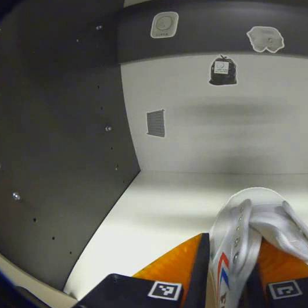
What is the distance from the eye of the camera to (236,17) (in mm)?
153

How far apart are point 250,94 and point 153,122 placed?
0.493 ft

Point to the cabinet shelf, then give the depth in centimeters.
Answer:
[144,217], 24.1 centimeters

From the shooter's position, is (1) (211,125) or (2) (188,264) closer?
(2) (188,264)

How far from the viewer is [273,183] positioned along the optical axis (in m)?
0.236

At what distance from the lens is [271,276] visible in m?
0.061

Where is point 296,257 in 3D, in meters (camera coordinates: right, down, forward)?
(0.077, 0.075, 0.070)

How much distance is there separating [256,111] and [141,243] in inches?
9.49

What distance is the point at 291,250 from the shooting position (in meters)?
0.077

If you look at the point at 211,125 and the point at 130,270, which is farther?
the point at 211,125

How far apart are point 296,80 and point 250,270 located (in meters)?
0.240

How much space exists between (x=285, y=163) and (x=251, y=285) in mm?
244

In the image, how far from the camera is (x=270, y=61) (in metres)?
0.167

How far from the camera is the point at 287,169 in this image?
0.788 feet

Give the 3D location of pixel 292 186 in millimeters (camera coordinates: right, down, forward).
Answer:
(203, 59, 217)

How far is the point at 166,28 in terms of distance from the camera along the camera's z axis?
7.75 inches

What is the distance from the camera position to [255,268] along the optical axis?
74 mm

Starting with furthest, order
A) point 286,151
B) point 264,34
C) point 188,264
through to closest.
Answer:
point 286,151, point 264,34, point 188,264
